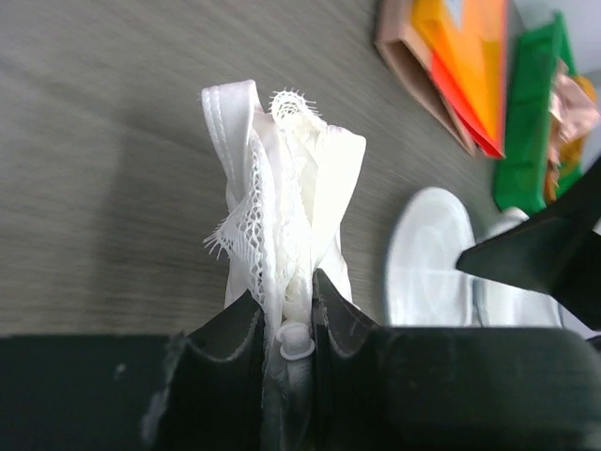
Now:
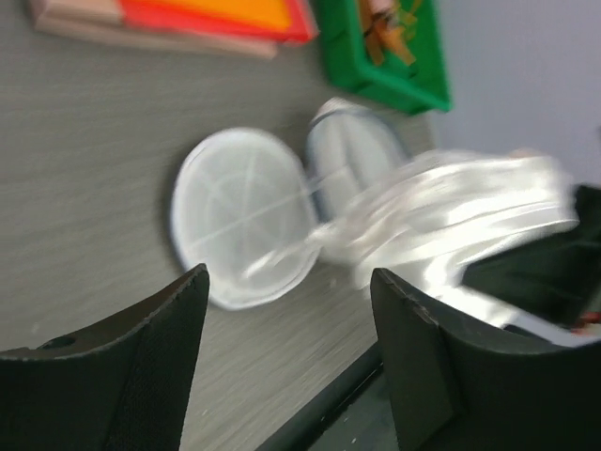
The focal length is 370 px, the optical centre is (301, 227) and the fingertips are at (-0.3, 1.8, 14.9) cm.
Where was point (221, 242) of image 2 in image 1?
[407, 279]
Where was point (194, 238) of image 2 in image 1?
[398, 263]
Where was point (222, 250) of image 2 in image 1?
[405, 286]
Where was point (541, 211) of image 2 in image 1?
out of view
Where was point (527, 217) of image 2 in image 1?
out of view
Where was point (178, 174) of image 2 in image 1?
[410, 203]
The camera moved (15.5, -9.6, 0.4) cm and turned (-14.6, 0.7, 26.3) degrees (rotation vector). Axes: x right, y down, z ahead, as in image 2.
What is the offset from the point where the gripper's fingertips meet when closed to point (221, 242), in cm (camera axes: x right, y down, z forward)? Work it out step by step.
In image 1: (407, 279)
Lens distortion: small
With the camera's turn undone = (407, 279) rotated by (14.6, -0.7, -26.3) degrees = (394, 135)
Parallax in x = 394 - 221 = 173 px
Pixels from centre = 394 - 301 = 93 px
Depth = (focal length * move right - pixels from centre * move ahead) / parallax = (370 * 15.5 - 93 * 0.4) / 173 = (5735 - 37.2) / 173 = 5697.8 / 173 = 32.9 cm
Right of the camera = (x - centre x) * depth / focal length = (221 - 301) * 32.9 / 370 = -7.1 cm
Down from the camera = (y - centre y) * depth / focal length = (242 - 227) * 32.9 / 370 = 1.3 cm
Offset = (right, down, depth) - fingertips = (-7.1, 1.3, 32.9) - (-0.3, 1.8, 14.9) = (-6.8, -0.5, 18.0) cm
Would the fingertips close on that exact spot? no
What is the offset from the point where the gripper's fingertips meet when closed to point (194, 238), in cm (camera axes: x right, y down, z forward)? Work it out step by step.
In image 1: (398, 263)
Lens distortion: small
With the camera's turn undone = (398, 263) rotated by (14.6, -0.7, -26.3) degrees = (380, 124)
Parallax in x = 380 - 194 = 186 px
Pixels from centre = 380 - 301 = 79 px
Depth = (focal length * move right - pixels from centre * move ahead) / parallax = (370 * 15.5 - 79 * 0.4) / 186 = (5735 - 31.6) / 186 = 5703.4 / 186 = 30.7 cm
Right of the camera = (x - centre x) * depth / focal length = (194 - 301) * 30.7 / 370 = -8.9 cm
Down from the camera = (y - centre y) * depth / focal length = (238 - 227) * 30.7 / 370 = 0.9 cm
Offset = (right, down, depth) - fingertips = (-8.9, 0.9, 30.7) - (-0.3, 1.8, 14.9) = (-8.6, -0.9, 15.8) cm
Would the fingertips close on that exact spot? no
